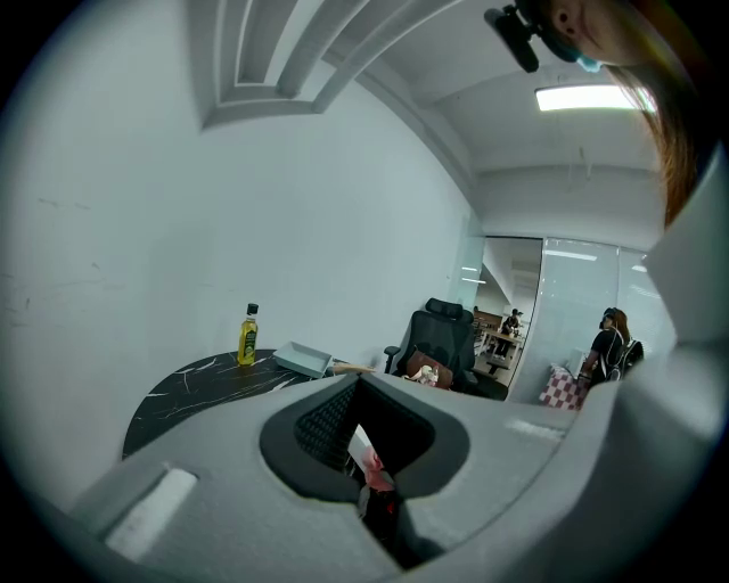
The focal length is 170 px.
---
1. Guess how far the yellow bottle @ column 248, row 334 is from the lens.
0.49 meters
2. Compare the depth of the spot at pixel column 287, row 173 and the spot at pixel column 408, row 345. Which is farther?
the spot at pixel column 408, row 345
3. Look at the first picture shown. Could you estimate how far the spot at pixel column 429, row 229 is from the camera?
1.52 meters
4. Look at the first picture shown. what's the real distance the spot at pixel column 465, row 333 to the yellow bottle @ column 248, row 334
1.64 meters
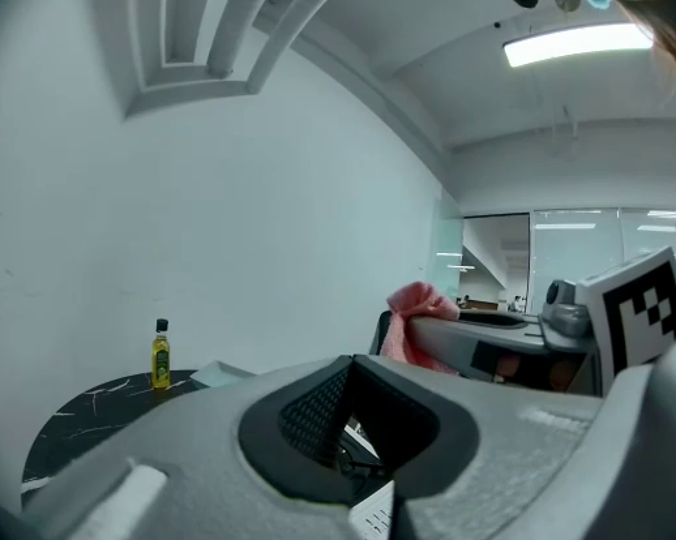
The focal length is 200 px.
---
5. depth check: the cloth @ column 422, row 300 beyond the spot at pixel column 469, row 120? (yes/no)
no
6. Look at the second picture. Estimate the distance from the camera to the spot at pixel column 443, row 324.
0.13 meters
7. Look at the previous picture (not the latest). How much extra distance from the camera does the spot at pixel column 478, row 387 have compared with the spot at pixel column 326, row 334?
0.17 meters
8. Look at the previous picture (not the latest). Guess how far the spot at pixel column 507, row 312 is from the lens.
4.08 meters
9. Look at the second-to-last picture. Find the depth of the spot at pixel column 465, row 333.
1.42 meters
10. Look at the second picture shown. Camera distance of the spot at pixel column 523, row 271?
3.36 meters
